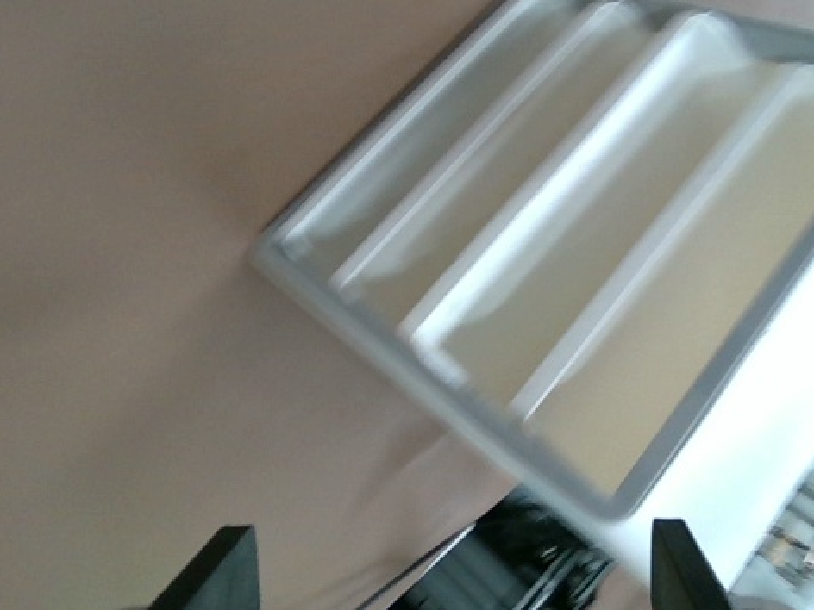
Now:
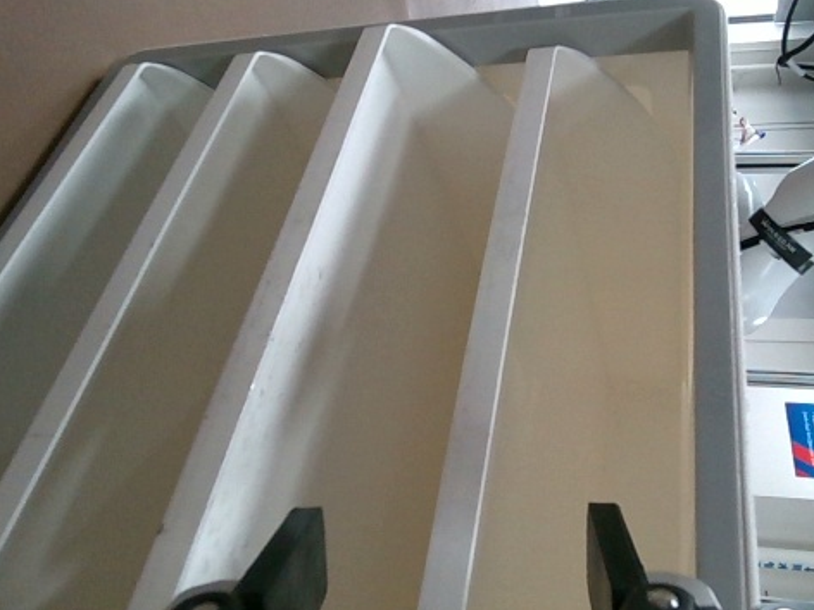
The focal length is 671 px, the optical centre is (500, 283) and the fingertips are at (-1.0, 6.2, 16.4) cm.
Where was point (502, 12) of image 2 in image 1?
[786, 26]
